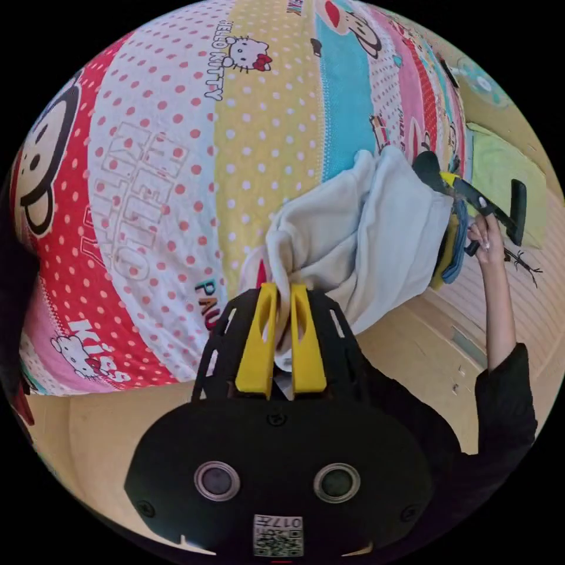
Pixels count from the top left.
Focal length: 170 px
| how much farther point (376,158) is than point (177,304) (millimeters) | 24 |
| distance from camera to point (176,347) (millimeters) | 172 |
| range to point (210,201) (millimeters) | 134 |
| point (311,148) distance to camera (millimeters) | 150 |
| depth of point (304,142) (millimeters) | 143 |
| distance from camera to point (251,206) (millimeters) | 154 |
